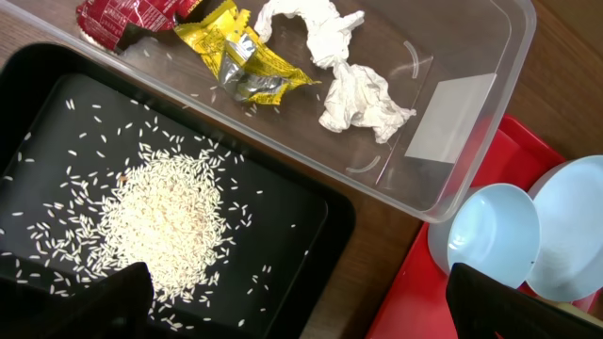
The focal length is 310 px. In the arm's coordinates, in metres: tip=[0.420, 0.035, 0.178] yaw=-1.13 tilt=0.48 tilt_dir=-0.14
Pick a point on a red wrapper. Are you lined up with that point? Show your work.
Red wrapper: pixel (105, 15)
Spot straight below the gripper: (242, 196)
Error right in the picture ≈ -0.098 m
Error up in the picture ≈ 0.134 m
Picture right, in the arm's axes = (cos(yaw), sin(yaw)) = (cos(-1.13), sin(-1.13)) = (0.427, -0.904)
Picture up, in the arm's axes = (-sin(yaw), cos(yaw)) = (0.904, 0.427)
Move = error right * picture right + error up * picture up = -0.098 * (0.427, -0.904) + 0.134 * (0.904, 0.427) = (0.079, 0.146) m
New position = tip + move = (0.420, 0.035) + (0.079, 0.146) = (0.499, 0.181) m
Distance to move = sqrt(0.079^2 + 0.146^2) = 0.166 m
Lined up (within 0.02 m)? 0.166 >= 0.02, so no
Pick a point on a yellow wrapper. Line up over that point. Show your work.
Yellow wrapper: pixel (205, 36)
Spot straight below the gripper: (242, 196)
Error right in the picture ≈ -0.031 m
Error up in the picture ≈ 0.133 m
Picture right, in the arm's axes = (cos(yaw), sin(yaw)) = (cos(-1.13), sin(-1.13)) = (0.427, -0.904)
Picture up, in the arm's axes = (-sin(yaw), cos(yaw)) = (0.904, 0.427)
Move = error right * picture right + error up * picture up = -0.031 * (0.427, -0.904) + 0.133 * (0.904, 0.427) = (0.107, 0.085) m
New position = tip + move = (0.420, 0.035) + (0.107, 0.085) = (0.527, 0.120) m
Distance to move = sqrt(0.107^2 + 0.085^2) = 0.137 m
Already lined up (within 0.02 m)? 0.137 >= 0.02, so no
